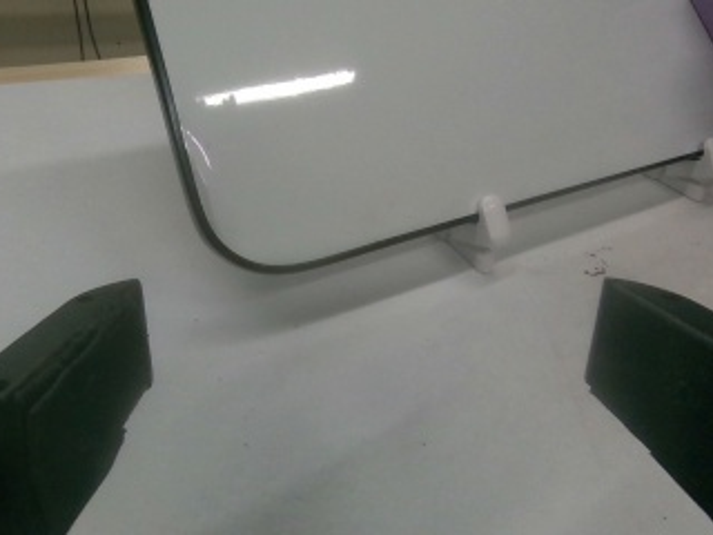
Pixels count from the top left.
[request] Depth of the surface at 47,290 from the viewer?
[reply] 19.0 cm.
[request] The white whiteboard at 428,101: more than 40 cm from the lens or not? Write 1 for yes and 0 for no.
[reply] 0
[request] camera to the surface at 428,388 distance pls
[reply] 18.0 cm.
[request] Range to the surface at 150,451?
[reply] 14.8 cm.
